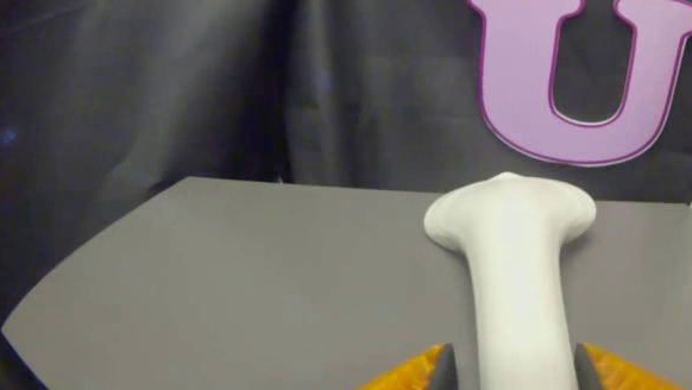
range to the bare grey table near column 250, row 300: 0.217 m.
range to point column 407, row 104: 0.532 m.
range to point column 530, row 359: 0.115 m.
range to point column 494, row 51: 0.455 m.
range to point column 415, row 133: 0.550 m.
range to point column 529, row 327: 0.128 m.
farther from viewpoint point column 668, row 356 vs point column 672, row 193: Point column 672, row 193.
measured distance point column 494, row 51 to the bare grey table near column 250, row 300: 0.442 m.
